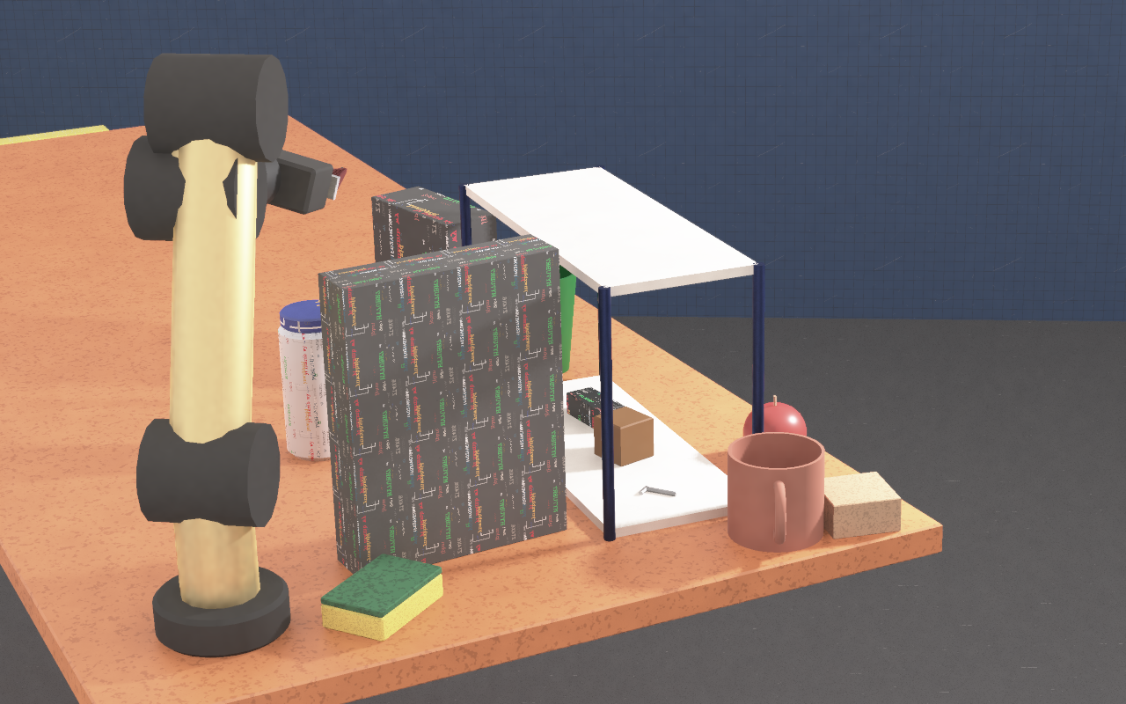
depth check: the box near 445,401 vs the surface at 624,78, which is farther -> the surface at 624,78
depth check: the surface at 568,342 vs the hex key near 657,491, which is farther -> the surface at 568,342
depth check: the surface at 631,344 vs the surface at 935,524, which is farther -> the surface at 631,344
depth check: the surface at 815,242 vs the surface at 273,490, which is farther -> the surface at 815,242
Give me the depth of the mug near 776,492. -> 1.92m
